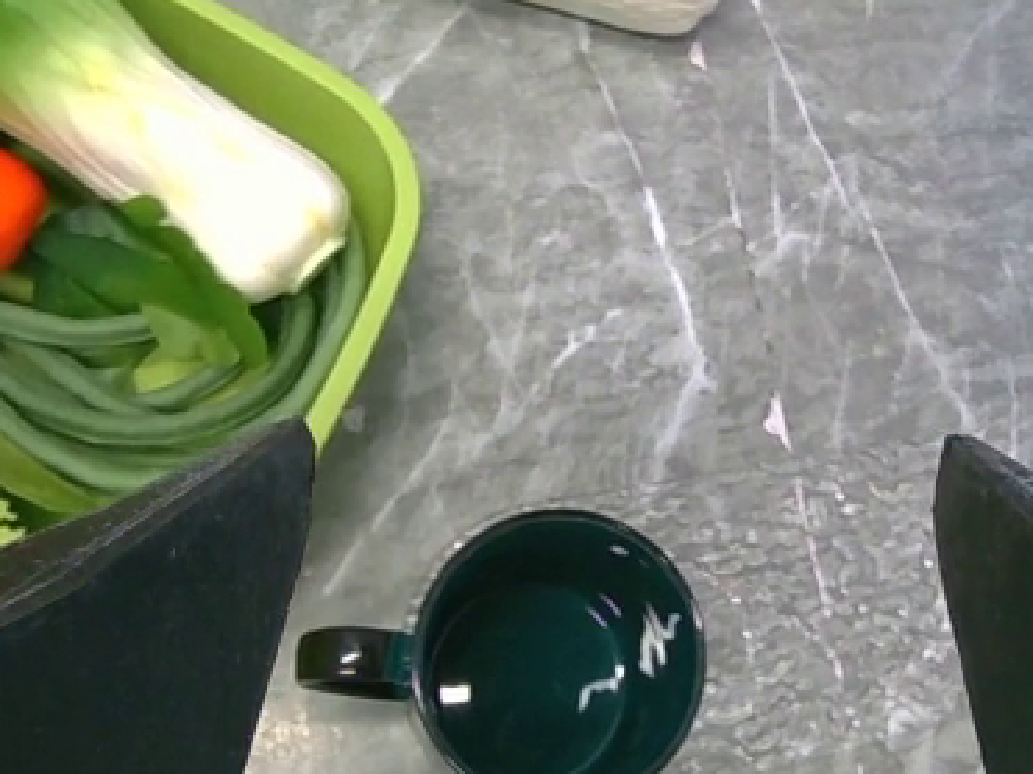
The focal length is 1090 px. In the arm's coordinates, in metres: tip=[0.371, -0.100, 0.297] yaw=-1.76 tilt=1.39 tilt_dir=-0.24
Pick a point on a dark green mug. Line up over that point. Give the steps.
Dark green mug: at (547, 666)
Going straight down, the gripper lands at: (445, 732)
Gap right in the image ≈ 0.034 m
Gap up in the image ≈ 0.025 m
Image right, in the arm's axes = (cos(yaw), sin(yaw)) = (cos(-1.76), sin(-1.76)) = (-0.188, -0.982)
Image up, in the arm's axes = (-sin(yaw), cos(yaw)) = (0.982, -0.188)
Move = gap right × image right + gap up × image up = 0.034 × (-0.188, -0.982) + 0.025 × (0.982, -0.188) = (0.018, -0.038) m
Target = tip + move = (0.371, -0.100) + (0.018, -0.038) = (0.389, -0.138) m
Length of the move = √(0.018² + (-0.038)²) = 0.042 m
Lined up before the move (within 0.02 m)? 0.042 ≥ 0.02, so no
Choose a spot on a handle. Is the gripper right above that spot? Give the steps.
Handle: at (349, 661)
Going straight down, the gripper lands at: (445, 732)
Gap right in the image ≈ -0.036 m
Gap up in the image ≈ 0.010 m
Image right, in the arm's axes = (cos(yaw), sin(yaw)) = (cos(-1.76), sin(-1.76)) = (-0.188, -0.982)
Image up, in the arm's axes = (-sin(yaw), cos(yaw)) = (0.982, -0.188)
Move = gap right × image right + gap up × image up = -0.036 × (-0.188, -0.982) + 0.010 × (0.982, -0.188) = (0.017, 0.033) m
Target = tip + move = (0.371, -0.100) + (0.017, 0.033) = (0.388, -0.067) m
Length of the move = √(0.017² + 0.033²) = 0.037 m
Lined up (within 0.02 m)? 0.037 ≥ 0.02, so no
